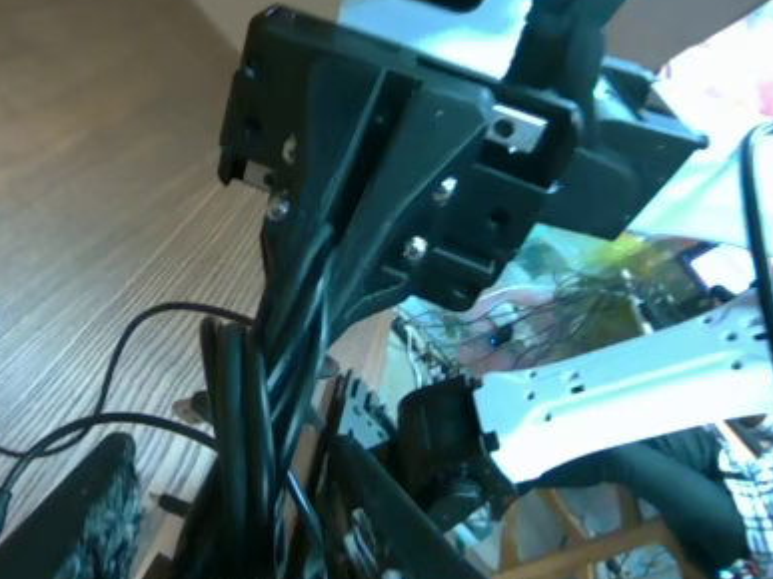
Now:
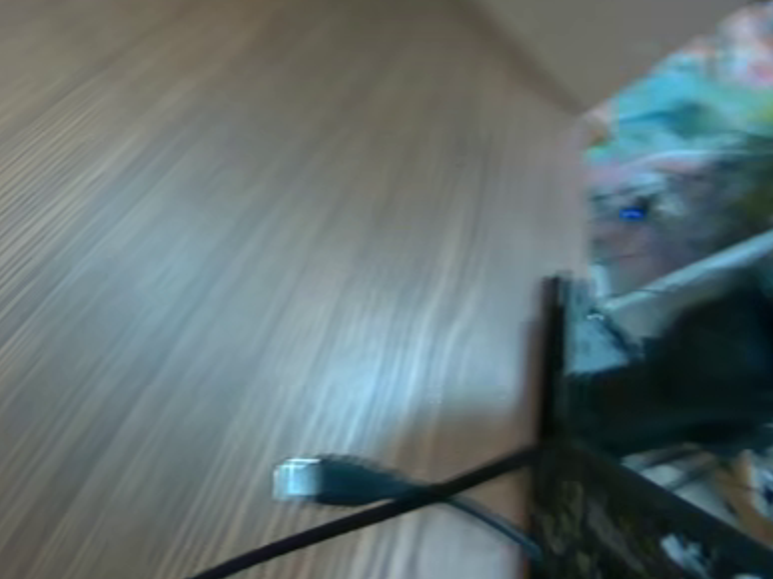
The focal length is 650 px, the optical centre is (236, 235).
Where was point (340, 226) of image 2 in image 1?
[130, 308]
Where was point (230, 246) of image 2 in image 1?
[14, 314]
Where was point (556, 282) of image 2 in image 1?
[339, 379]
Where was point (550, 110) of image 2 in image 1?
hidden
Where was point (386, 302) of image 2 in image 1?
[164, 378]
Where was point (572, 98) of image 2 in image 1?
hidden
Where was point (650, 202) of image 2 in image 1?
[509, 332]
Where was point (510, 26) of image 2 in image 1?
hidden
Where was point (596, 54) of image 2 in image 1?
hidden
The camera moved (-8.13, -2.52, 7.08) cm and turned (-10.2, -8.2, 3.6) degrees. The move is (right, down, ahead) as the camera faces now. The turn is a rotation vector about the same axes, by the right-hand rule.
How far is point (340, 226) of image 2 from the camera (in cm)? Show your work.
Same point in image 1: (130, 308)
Lens distortion: small
Without the rotation = (130, 308) rotated by (10.2, 8.2, -3.6) degrees = (225, 195)
Shift in x = 225 - 340 = -115 px
Pixels from centre = 225 - 236 = -11 px
Depth = (focal length × move right - pixels from centre × move ahead) / shift = (650 × (-8.13) - (-11) × 7.08) / (-115) = (-5284.5 - (-77.88)) / (-115) = -5206.62 / (-115) = 45.3 cm
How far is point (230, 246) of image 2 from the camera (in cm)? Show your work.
Same point in image 1: (14, 314)
Lens distortion: small
Without the rotation = (14, 314) rotated by (10.2, 8.2, -3.6) degrees = (117, 207)
Shift in x = 117 - 230 = -113 px
Pixels from centre = 117 - 236 = -119 px
Depth = (focal length × move right - pixels from centre × move ahead) / shift = (650 × (-8.13) - (-119) × 7.08) / (-113) = (-5284.5 - (-842.52)) / (-113) = -4441.98 / (-113) = 39.3 cm
